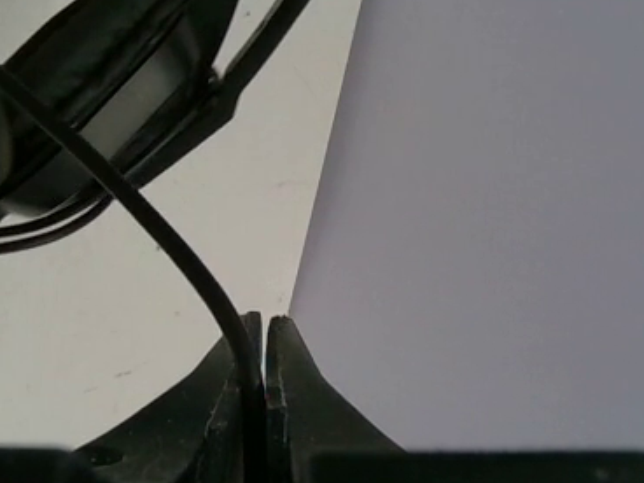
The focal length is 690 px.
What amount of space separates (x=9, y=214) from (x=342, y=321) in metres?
0.56

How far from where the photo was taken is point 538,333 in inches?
24.83

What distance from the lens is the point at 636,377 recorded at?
588 millimetres

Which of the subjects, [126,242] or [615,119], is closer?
[126,242]

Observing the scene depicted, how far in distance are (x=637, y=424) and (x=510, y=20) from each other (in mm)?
375

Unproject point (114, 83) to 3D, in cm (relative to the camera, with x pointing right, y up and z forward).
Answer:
(-6.1, 4.6, 19.8)

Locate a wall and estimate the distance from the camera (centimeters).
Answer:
(574,135), 61.3 centimeters

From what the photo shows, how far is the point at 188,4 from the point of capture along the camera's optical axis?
21.7cm

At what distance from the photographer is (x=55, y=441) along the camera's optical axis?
52.9cm

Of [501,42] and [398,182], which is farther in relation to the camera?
[398,182]

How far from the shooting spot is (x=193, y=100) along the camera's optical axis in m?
0.22

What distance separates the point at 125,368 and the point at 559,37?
477 millimetres

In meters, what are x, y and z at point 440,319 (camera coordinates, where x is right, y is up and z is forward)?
(0.116, -0.077, 0.681)

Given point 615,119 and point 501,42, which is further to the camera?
point 501,42

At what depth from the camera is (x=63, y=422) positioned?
20.88 inches

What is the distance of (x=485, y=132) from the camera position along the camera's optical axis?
0.65 meters

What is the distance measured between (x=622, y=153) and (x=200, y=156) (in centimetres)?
35.8

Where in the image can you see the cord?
[161,233]

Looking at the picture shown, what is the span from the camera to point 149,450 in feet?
0.24
